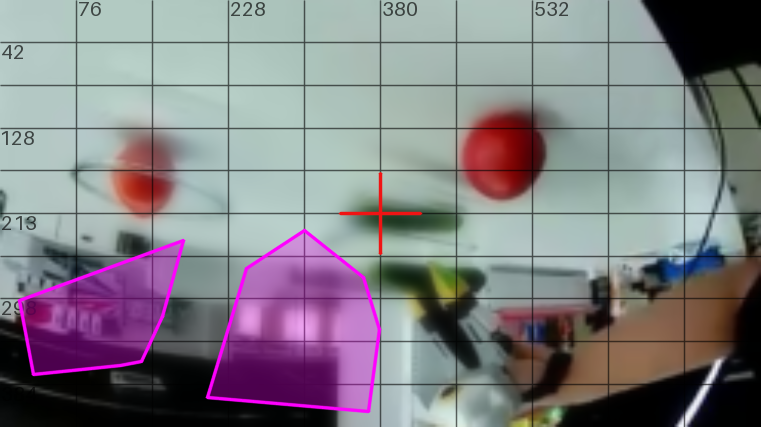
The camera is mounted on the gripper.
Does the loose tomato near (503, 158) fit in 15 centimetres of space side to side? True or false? True.
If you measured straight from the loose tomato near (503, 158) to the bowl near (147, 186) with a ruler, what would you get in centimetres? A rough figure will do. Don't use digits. Thirty-four centimetres.
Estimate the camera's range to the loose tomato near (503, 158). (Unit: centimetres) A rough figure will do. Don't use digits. Thirty centimetres.
